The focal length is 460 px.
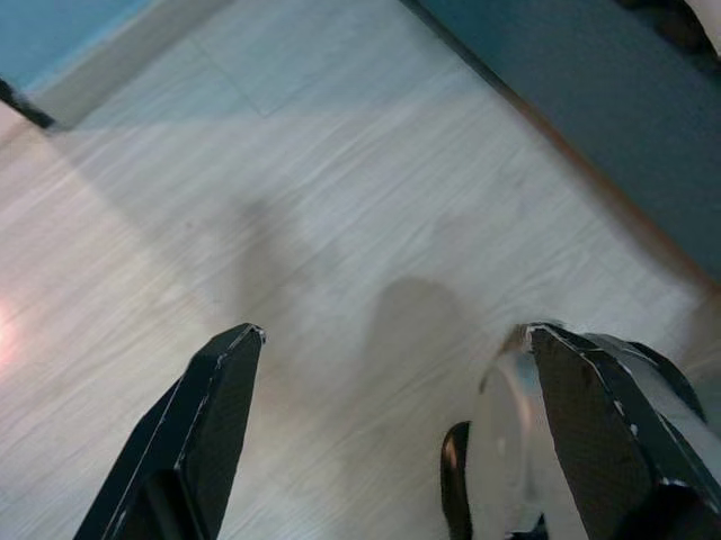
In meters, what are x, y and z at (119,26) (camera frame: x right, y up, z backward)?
(-0.292, 0.289, -0.547)

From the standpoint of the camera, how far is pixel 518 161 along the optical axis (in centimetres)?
57.1

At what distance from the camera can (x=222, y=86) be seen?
616mm

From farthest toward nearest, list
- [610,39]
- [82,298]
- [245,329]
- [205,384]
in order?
[82,298]
[610,39]
[245,329]
[205,384]

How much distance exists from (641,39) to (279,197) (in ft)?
1.312

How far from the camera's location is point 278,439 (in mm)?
518

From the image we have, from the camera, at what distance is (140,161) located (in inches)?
23.49

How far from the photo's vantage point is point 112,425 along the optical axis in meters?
0.524

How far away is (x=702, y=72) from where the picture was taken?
34.0 centimetres

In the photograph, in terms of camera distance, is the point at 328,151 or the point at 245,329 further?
the point at 328,151

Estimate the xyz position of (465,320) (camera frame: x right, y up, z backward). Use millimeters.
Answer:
(117, -61, -534)

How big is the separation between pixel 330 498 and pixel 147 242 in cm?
37.7

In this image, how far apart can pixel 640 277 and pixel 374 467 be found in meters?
0.375

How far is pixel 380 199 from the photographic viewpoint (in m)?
0.570

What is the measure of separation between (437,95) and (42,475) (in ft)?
2.139

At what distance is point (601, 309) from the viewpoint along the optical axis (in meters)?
0.526

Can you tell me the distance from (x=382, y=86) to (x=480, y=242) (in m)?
0.244

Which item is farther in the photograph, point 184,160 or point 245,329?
point 184,160

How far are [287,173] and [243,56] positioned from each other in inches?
7.35

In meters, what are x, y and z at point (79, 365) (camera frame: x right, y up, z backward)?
(-0.337, -0.115, -0.541)

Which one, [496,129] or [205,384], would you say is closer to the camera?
[205,384]

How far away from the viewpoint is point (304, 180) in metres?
0.581

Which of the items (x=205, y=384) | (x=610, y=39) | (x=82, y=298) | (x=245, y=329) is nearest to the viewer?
(x=205, y=384)
